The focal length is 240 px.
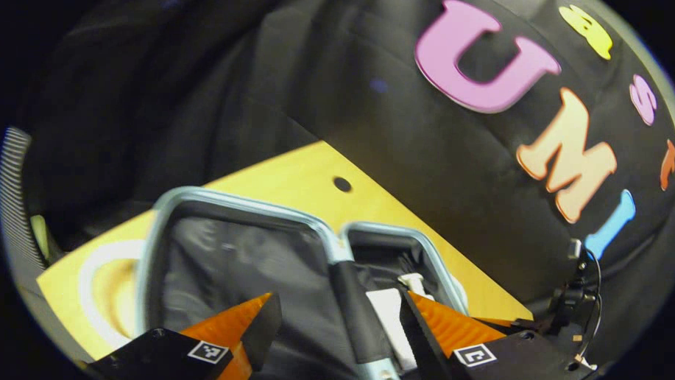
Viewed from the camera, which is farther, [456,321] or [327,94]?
[327,94]

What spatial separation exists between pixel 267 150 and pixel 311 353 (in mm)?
665

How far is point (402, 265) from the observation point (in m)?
0.41

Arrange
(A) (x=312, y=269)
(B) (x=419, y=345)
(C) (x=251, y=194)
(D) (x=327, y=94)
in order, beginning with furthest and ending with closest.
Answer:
(D) (x=327, y=94), (C) (x=251, y=194), (A) (x=312, y=269), (B) (x=419, y=345)

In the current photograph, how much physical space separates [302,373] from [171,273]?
17.9 centimetres

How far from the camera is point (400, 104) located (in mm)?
517

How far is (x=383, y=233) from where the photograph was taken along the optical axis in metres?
0.39

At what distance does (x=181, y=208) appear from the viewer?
0.755 ft

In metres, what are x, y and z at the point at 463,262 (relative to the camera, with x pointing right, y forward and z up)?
(0.365, 0.585, -0.238)

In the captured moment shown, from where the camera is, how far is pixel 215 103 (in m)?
0.60

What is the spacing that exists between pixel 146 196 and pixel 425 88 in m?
0.92

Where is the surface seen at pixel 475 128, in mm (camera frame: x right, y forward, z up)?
(321, 465, 166)

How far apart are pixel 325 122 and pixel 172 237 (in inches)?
19.82

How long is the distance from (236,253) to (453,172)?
51.3cm

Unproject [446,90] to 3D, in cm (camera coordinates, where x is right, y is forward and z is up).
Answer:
(24.6, 45.3, 26.1)

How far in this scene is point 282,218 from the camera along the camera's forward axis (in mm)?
290

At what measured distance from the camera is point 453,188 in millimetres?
548

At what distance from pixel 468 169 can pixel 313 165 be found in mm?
383

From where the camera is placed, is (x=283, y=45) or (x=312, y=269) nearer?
(x=312, y=269)

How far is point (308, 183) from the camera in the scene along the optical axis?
0.51m

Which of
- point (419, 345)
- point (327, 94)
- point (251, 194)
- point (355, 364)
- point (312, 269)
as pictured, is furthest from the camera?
point (327, 94)

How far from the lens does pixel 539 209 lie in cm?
46.0

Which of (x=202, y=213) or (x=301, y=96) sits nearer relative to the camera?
(x=202, y=213)
